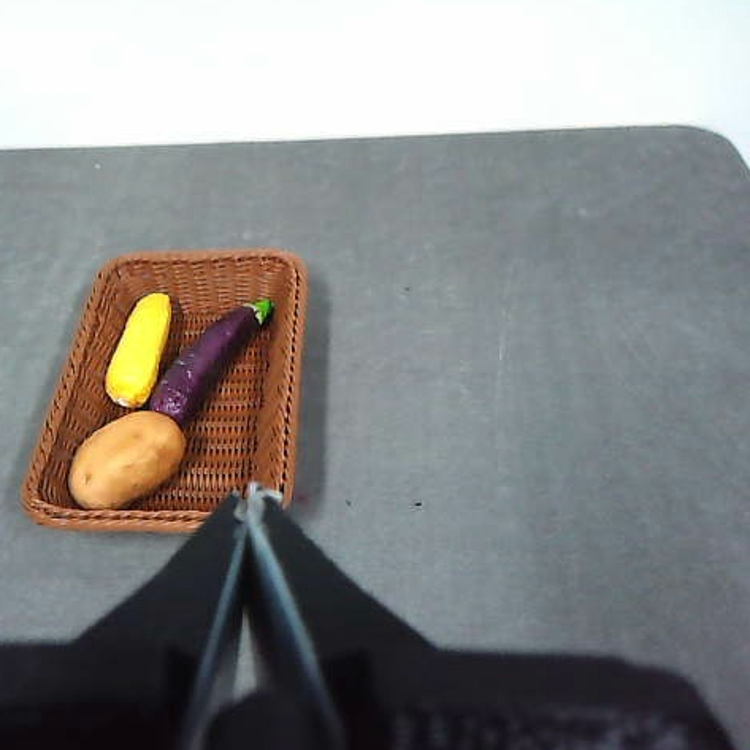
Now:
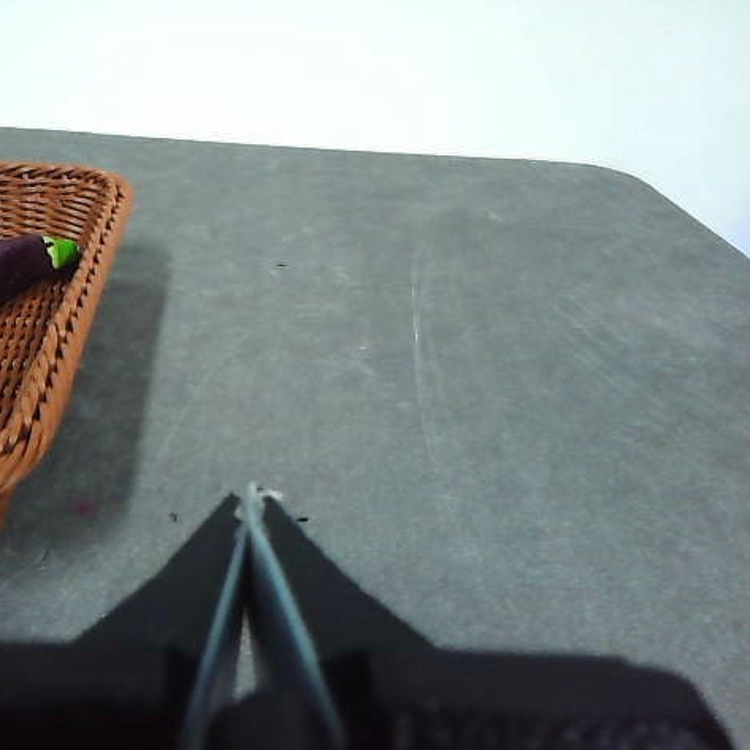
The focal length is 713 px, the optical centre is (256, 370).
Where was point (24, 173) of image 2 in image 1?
[235, 259]
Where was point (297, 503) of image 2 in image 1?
[415, 494]
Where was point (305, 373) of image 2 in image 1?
[422, 394]
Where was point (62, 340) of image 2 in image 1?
[288, 422]
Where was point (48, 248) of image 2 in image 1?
[256, 314]
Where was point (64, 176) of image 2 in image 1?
[260, 259]
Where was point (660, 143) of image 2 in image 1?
out of view
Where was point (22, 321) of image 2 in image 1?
[248, 367]
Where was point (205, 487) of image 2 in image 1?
[363, 483]
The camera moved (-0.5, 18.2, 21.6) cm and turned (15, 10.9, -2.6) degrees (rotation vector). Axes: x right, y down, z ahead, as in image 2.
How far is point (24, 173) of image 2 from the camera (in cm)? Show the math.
In image 1: (235, 259)
Lens distortion: small
Corrected for the turn = (235, 259) rotated by (-15, -10.9, 2.6) degrees = (98, 443)
Shift in y = 443 - 173 = 270 px
Pixels from centre = 443 - 370 = 73 px
Depth = (focal length * move down - pixels from centre * move ahead) / shift = (713 * 18.2 - 73 * 21.6) / 270 = (12976.6 - 1576.8) / 270 = 11399.8 / 270 = 42.2 cm
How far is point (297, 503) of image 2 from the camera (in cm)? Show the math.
In image 1: (415, 494)
Lens distortion: small
Corrected for the turn = (415, 494) rotated by (-15, -10.9, 2.6) degrees = (273, 700)
Shift in y = 700 - 503 = 197 px
Pixels from centre = 700 - 370 = 330 px
Depth = (focal length * move down - pixels from centre * move ahead) / shift = (713 * 18.2 - 330 * 21.6) / 197 = (12976.6 - 7128) / 197 = 5848.6 / 197 = 29.7 cm
